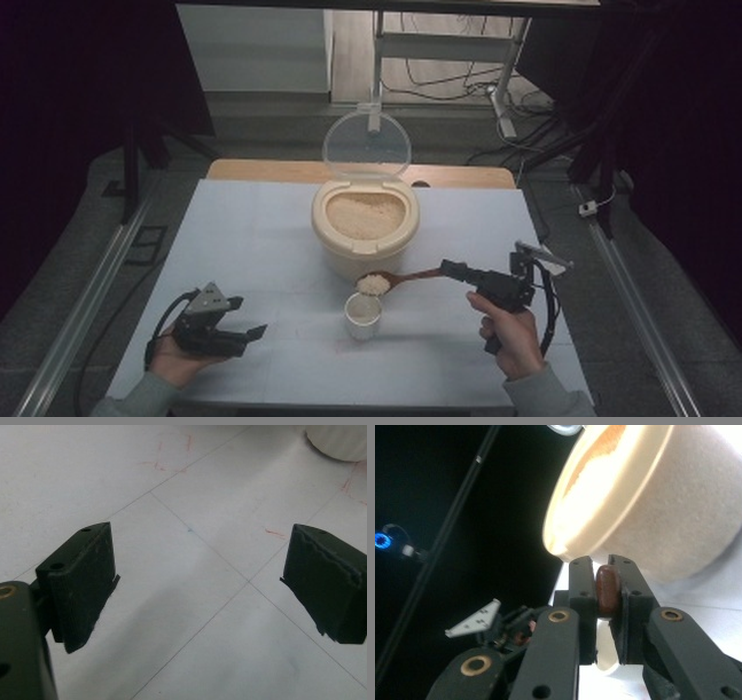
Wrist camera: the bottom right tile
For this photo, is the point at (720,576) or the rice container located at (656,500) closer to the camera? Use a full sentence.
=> Between the rice container located at (656,500) and the point at (720,576), the nearer to the camera turns out to be the rice container located at (656,500).
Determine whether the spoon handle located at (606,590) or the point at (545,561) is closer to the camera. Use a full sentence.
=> For the spoon handle located at (606,590) versus the point at (545,561), closer to the camera is the spoon handle located at (606,590).
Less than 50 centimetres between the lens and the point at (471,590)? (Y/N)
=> N
